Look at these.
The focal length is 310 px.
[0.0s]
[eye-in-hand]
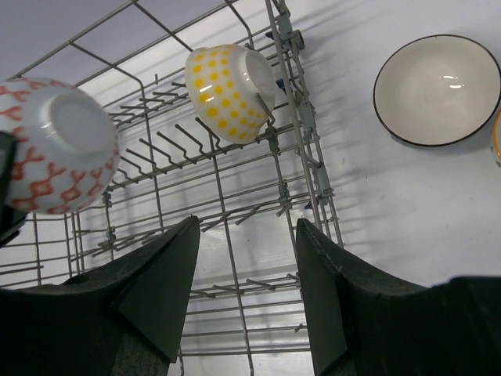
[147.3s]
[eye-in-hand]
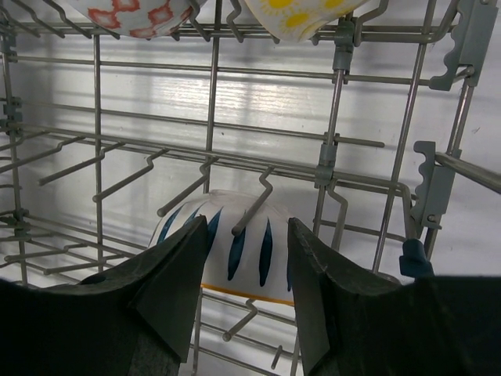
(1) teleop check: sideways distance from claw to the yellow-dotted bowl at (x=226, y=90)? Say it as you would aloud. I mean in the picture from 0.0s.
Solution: left twenty-six millimetres
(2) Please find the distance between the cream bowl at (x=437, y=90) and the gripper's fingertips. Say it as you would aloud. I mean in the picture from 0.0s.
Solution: three hundred eight millimetres
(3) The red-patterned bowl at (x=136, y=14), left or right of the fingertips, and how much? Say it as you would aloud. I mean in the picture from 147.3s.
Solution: left sixty-two millimetres
